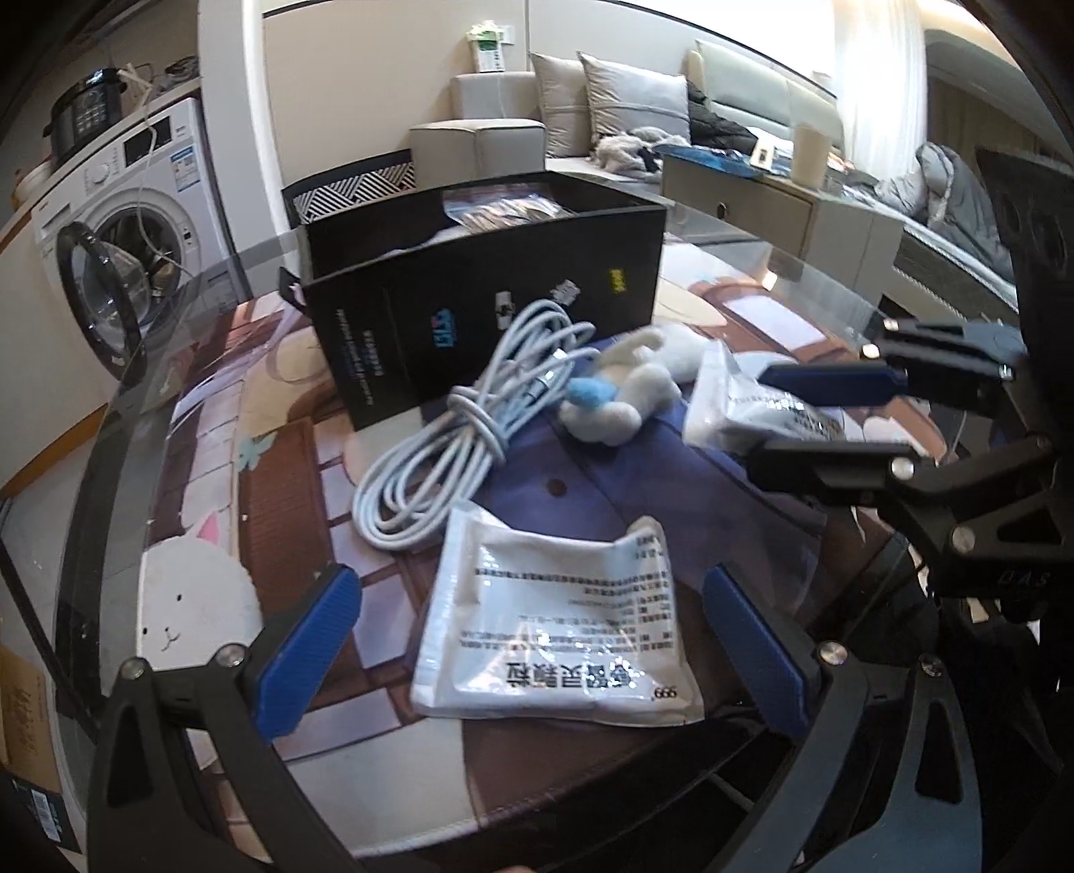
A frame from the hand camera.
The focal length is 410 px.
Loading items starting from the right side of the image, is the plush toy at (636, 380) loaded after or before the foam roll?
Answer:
After
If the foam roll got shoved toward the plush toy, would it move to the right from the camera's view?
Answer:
No
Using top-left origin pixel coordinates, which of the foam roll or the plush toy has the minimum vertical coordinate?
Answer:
The foam roll
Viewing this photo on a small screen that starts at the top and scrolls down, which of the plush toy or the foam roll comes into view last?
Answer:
The plush toy
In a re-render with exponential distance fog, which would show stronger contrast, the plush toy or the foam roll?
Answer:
The plush toy
